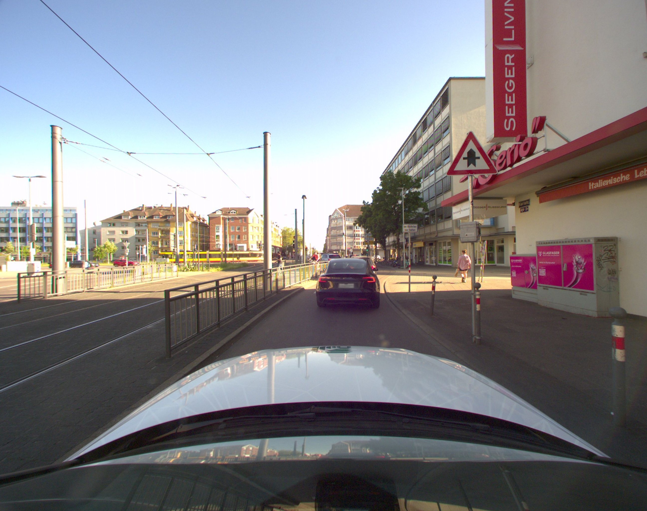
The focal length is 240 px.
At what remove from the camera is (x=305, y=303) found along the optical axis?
771 centimetres

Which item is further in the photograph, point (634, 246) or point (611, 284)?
point (611, 284)

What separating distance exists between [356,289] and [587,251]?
5209 millimetres

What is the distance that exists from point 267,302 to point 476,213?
7.38 metres

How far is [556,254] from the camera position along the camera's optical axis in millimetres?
6097

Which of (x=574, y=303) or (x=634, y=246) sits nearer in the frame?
(x=634, y=246)

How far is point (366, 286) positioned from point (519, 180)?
16.0ft

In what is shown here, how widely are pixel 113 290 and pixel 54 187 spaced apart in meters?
4.46

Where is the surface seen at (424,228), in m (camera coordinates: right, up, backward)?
(13.10, 3.46, -32.88)

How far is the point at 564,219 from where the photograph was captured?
252 inches

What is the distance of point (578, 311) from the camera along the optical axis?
18.3 ft

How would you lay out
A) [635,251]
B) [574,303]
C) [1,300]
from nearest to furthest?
[635,251] < [574,303] < [1,300]

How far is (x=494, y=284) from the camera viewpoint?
11.3m

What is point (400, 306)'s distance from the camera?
698cm

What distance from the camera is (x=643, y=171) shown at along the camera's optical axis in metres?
4.47

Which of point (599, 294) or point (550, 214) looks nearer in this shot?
point (599, 294)

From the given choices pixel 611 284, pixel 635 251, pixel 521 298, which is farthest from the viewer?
pixel 521 298

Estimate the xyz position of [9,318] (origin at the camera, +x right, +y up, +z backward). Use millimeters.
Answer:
(-7934, -1587, -6033)

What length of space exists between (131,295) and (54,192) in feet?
15.9

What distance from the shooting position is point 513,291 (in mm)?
7733

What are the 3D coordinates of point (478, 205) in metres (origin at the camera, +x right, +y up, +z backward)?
(5.06, 1.62, -8.13)

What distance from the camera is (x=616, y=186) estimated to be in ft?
17.2

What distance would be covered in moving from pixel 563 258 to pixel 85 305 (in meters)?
13.4
